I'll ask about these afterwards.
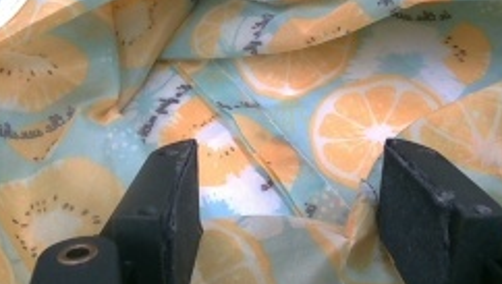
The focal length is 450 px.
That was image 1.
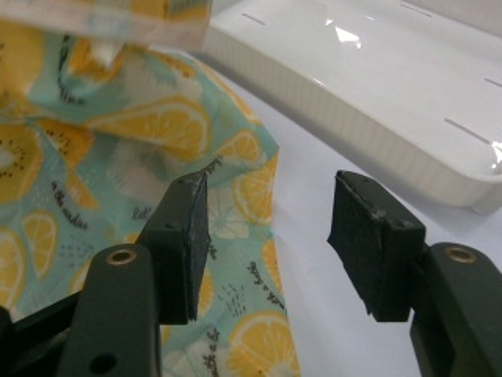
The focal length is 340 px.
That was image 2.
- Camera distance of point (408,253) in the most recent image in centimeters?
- The estimated depth of point (408,253) in the most recent image from the camera is 7.5cm.
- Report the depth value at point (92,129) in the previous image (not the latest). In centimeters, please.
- The estimated depth of point (92,129) in the previous image (not the latest) from the camera is 16.4cm.
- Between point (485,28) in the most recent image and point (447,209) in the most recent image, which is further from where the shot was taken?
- Of point (447,209) in the most recent image and point (485,28) in the most recent image, the more remote from the camera is point (485,28) in the most recent image.
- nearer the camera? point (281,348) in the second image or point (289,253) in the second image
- Depth-wise, of point (281,348) in the second image and point (289,253) in the second image, the nearer is point (281,348) in the second image.
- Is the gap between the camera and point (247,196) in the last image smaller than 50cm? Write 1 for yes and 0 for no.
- 1
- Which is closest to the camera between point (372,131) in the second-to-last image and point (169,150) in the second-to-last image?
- Between point (169,150) in the second-to-last image and point (372,131) in the second-to-last image, the nearer to the camera turns out to be point (169,150) in the second-to-last image.
